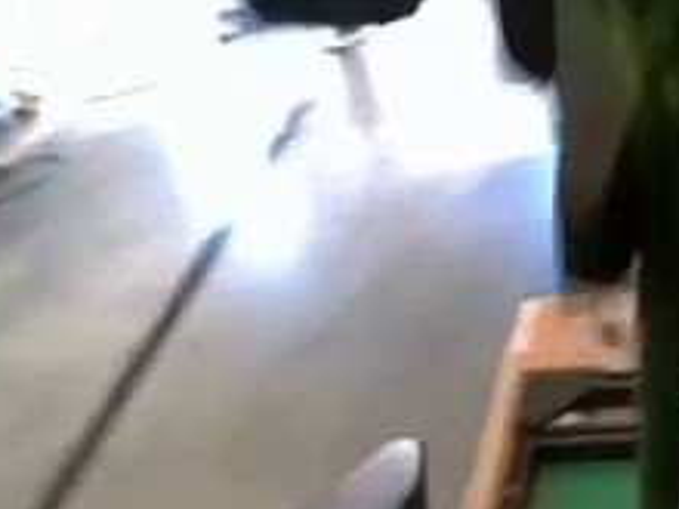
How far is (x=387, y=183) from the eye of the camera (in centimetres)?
304.5

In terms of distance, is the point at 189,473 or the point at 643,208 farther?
the point at 189,473

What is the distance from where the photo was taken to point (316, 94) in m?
3.799

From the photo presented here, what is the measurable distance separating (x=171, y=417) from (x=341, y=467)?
52.3 centimetres

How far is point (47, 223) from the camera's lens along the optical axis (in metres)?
3.551

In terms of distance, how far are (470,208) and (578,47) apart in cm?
270.2

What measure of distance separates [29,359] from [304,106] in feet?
4.690

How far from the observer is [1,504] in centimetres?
229.8

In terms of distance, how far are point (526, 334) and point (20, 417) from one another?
2059 millimetres

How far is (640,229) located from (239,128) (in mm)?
3715

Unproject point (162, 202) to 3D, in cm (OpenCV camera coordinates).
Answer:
(-57.1, -16.7, 342.1)

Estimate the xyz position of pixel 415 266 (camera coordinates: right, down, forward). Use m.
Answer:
(0.205, 0.035, 2.606)

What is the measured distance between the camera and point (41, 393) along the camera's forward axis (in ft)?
8.722

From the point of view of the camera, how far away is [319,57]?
4166 mm

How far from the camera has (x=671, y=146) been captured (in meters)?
0.085

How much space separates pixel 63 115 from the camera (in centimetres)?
445.5

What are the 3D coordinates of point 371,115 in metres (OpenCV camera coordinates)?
(0.124, -0.472, 3.483)

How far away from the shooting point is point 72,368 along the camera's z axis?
271.5cm
